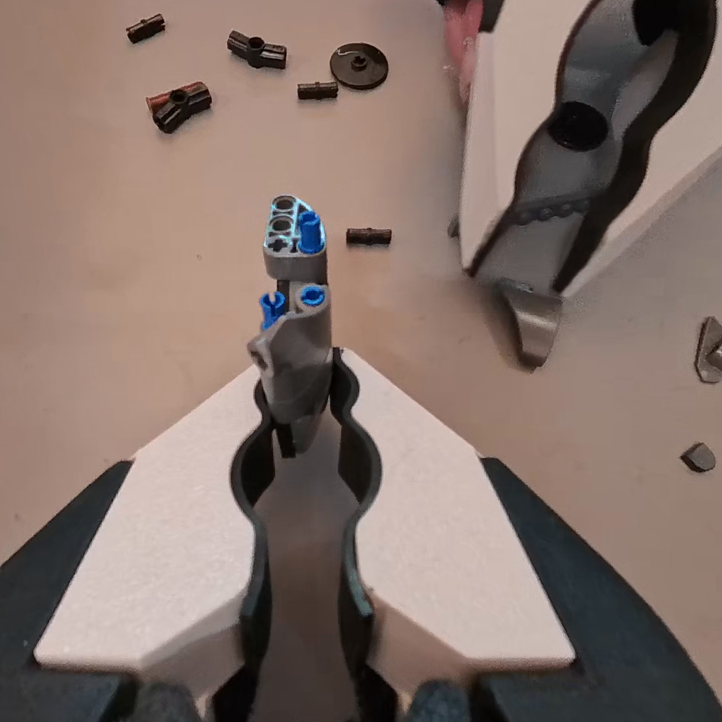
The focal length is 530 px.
Question: Does the camera see point column 173, row 170 from a shorter distance than point column 411, row 498?
(A) No
(B) Yes
Answer: A

Question: Distance, point column 317, row 245 to point column 201, row 387?
(A) 115 mm
(B) 315 mm
(C) 70 mm
(D) 190 mm
Answer: C

Question: Please report the distance between the lens and point column 243, row 259.
(A) 312 mm
(B) 189 mm
Answer: B

Question: Estimate the distance from the camera to point column 201, row 387.
(A) 36 mm
(B) 16 mm
(C) 77 mm
(D) 167 mm
Answer: D

Question: Could you estimate how far point column 289, row 530 is from the camera?
(A) 235 mm
(B) 152 mm
Answer: B

Question: Point column 317, row 245: how much farther than point column 136, row 524?
(A) 49 mm
(B) 27 mm
Answer: A

